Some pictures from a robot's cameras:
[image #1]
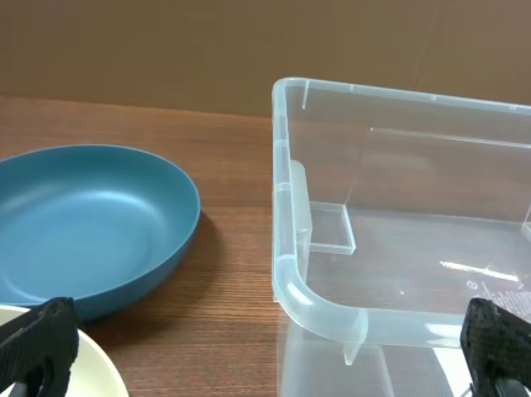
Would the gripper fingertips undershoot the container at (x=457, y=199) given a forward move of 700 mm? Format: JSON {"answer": false}
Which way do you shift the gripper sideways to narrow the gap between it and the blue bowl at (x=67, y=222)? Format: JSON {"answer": "left"}
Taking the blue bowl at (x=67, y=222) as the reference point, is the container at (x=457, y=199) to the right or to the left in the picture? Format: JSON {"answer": "right"}
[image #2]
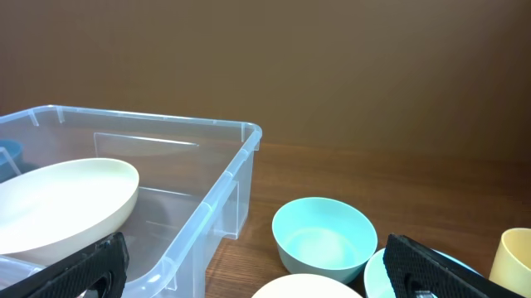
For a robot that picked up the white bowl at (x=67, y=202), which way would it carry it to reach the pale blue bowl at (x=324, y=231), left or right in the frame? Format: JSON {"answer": "right"}
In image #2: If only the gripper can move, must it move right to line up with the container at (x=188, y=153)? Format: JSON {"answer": false}
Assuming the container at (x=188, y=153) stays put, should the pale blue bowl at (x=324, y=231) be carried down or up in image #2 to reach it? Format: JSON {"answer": "up"}
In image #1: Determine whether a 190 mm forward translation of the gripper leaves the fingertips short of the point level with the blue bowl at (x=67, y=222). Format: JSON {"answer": true}
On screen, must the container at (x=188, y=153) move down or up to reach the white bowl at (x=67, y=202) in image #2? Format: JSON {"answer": "down"}
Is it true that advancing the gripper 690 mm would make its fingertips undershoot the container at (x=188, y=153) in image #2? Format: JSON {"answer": false}
